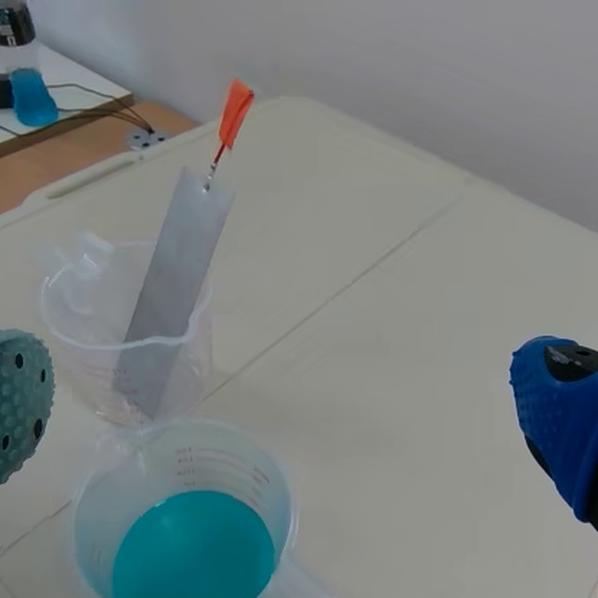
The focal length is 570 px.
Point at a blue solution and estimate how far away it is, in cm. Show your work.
Pixel: (32, 104)
Edges: (13, 106), (47, 89)
Apparent size = sqrt((47 - 13)**2 + (106 - 89)**2) = 38 px
True size ~ 6.4 cm
Depth = focal length * true size / apparent size = 570 * 6.4 / 38 = 96.0 cm
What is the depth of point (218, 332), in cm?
41.3
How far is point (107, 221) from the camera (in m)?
0.481
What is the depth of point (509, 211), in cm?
53.5
